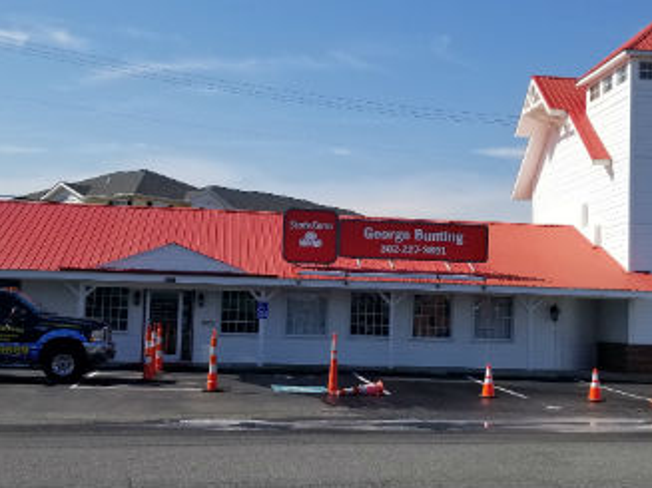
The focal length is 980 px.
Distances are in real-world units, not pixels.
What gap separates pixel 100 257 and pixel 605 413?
1417cm

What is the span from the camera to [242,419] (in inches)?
582

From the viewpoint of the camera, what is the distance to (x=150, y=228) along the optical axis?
28781mm

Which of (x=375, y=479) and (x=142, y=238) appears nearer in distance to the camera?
(x=375, y=479)

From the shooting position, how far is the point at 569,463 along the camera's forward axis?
10425 mm

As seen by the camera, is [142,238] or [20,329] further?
[142,238]

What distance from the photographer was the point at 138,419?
1426 centimetres

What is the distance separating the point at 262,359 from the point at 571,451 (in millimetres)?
15506

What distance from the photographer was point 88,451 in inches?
417

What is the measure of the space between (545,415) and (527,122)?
20169 millimetres

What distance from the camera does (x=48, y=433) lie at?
483 inches

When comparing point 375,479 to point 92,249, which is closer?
point 375,479

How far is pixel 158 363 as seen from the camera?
21645 millimetres

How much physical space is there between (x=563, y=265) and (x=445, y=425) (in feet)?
49.1

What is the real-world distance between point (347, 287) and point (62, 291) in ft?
24.9

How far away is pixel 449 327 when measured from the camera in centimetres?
2769

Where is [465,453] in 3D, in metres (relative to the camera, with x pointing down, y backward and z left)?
(2.37, -11.06, -1.58)

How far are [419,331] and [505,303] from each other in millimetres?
2678

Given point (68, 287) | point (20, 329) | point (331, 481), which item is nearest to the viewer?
point (331, 481)

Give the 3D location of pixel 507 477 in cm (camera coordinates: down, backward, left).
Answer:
(225, -943, -175)

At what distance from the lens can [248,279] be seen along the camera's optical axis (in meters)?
25.5

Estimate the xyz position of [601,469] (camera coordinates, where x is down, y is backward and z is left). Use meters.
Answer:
(2.32, -10.05, -2.84)

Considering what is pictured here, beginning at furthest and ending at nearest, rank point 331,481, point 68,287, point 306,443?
point 68,287
point 306,443
point 331,481
